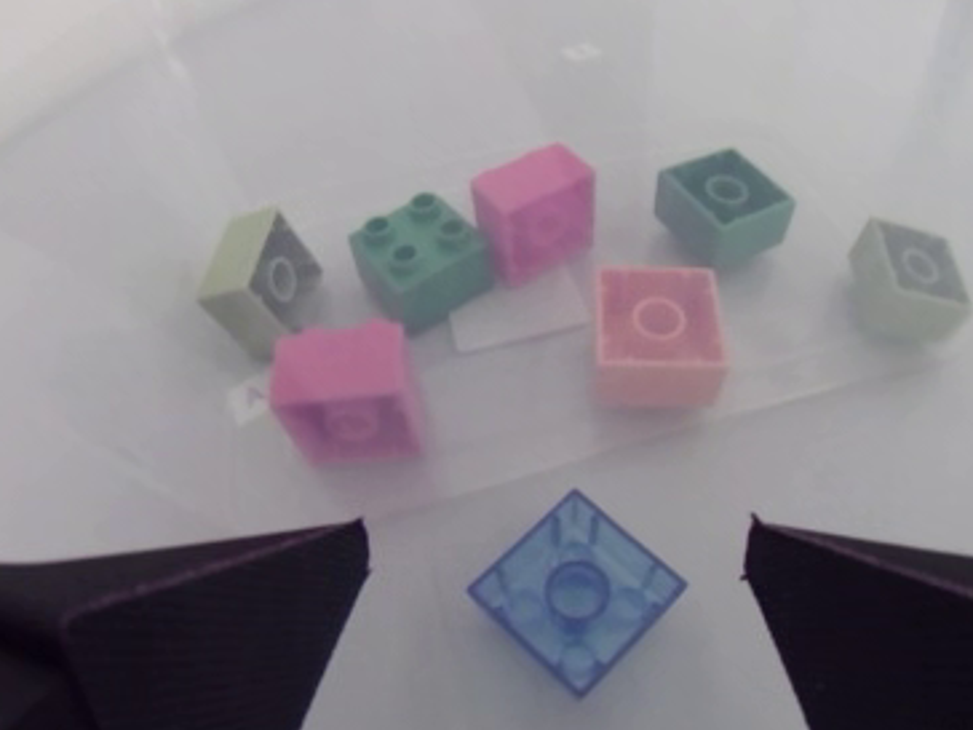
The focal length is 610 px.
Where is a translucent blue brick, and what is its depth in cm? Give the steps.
Location: (576, 589)
Opposite edges: (525, 645), (628, 536)
Span in the image = √((628 - 525)² + (645 - 536)²) = 150 px
Real span ≈ 3.0 cm
Depth = focal length × real span / span in the image = 610 × 3.0 / 150 = 12.2 cm
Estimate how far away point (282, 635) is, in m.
0.072
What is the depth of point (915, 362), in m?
0.171
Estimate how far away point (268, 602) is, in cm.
7.0
